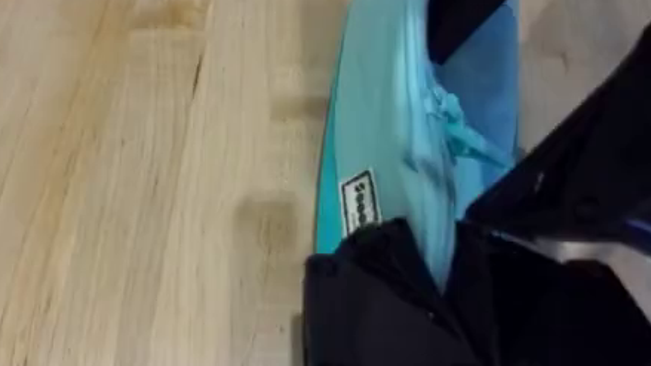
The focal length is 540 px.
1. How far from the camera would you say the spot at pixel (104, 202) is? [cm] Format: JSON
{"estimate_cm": 27.3}
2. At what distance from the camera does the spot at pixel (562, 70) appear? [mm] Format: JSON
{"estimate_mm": 318}
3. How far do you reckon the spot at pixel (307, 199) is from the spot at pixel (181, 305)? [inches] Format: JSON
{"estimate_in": 3.2}
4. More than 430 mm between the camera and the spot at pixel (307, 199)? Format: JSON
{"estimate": false}
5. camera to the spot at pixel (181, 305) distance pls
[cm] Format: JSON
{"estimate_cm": 25.1}
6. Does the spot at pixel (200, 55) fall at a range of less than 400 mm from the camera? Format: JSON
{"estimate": true}
